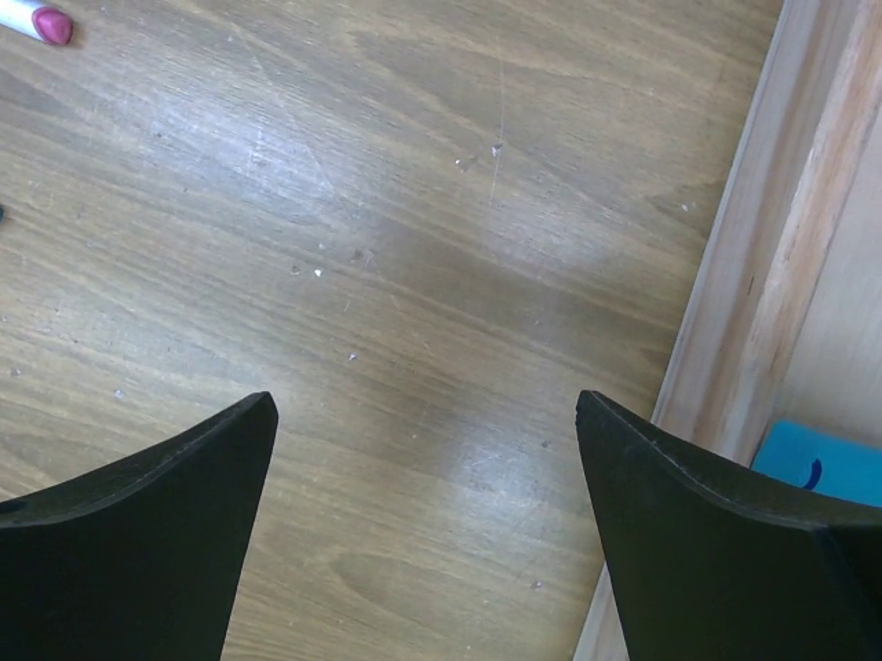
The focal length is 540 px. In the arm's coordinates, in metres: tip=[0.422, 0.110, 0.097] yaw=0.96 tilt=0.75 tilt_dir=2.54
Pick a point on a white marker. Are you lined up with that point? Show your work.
White marker: at (44, 24)
Spot straight below the gripper: (431, 357)
Error right in the image ≈ -0.143 m
Error up in the image ≈ 0.131 m
Image right, in the arm's axes = (cos(yaw), sin(yaw)) = (cos(0.96), sin(0.96)) = (0.574, 0.819)
Image up, in the arm's axes = (-sin(yaw), cos(yaw)) = (-0.819, 0.574)
Move = error right * image right + error up * image up = -0.143 * (0.574, 0.819) + 0.131 * (-0.819, 0.574) = (-0.189, -0.042) m
Target = tip + move = (0.422, 0.110) + (-0.189, -0.042) = (0.233, 0.068) m
Length of the move = sqrt((-0.189)^2 + (-0.042)^2) = 0.194 m
Lined up (within 0.02 m)? 0.194 >= 0.02, so no
